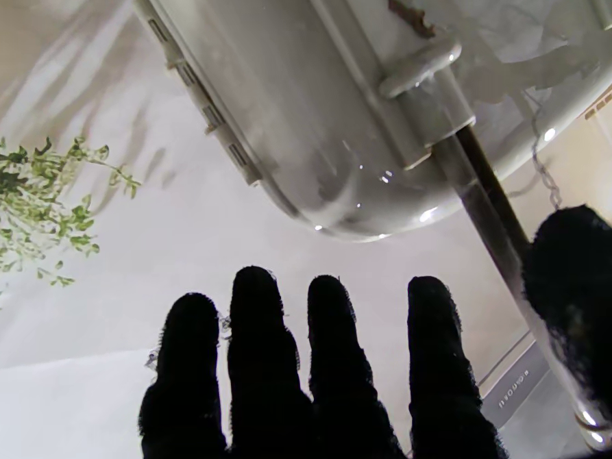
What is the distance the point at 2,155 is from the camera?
28.3 centimetres

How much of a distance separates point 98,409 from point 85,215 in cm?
15.7

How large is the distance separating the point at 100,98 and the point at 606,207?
66.4 cm

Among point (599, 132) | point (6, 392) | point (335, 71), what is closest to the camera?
point (335, 71)

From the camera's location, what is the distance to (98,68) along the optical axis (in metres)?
0.297

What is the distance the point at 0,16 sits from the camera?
11.06 inches

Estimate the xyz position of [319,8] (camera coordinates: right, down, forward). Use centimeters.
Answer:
(0.4, -5.9, 10.2)

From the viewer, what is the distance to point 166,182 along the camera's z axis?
1.039 ft

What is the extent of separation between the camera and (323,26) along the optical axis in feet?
0.340

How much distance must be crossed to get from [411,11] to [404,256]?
0.319m

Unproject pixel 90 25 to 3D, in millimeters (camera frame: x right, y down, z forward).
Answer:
(-163, -154, 295)

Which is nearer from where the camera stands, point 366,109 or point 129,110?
point 366,109

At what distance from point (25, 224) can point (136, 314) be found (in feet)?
0.344

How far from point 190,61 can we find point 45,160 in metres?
0.221

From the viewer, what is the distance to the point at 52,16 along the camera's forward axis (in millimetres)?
289

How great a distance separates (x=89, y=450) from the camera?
30.0 cm

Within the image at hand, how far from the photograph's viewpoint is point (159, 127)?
311mm

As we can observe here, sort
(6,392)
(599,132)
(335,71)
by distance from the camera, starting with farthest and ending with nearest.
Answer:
(599,132), (6,392), (335,71)

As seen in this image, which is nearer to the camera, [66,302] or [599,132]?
[66,302]

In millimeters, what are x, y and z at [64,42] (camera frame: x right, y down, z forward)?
(-179, -139, 290)

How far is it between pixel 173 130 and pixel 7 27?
0.129 metres

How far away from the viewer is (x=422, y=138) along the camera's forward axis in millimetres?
108

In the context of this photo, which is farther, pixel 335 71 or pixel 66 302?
pixel 66 302
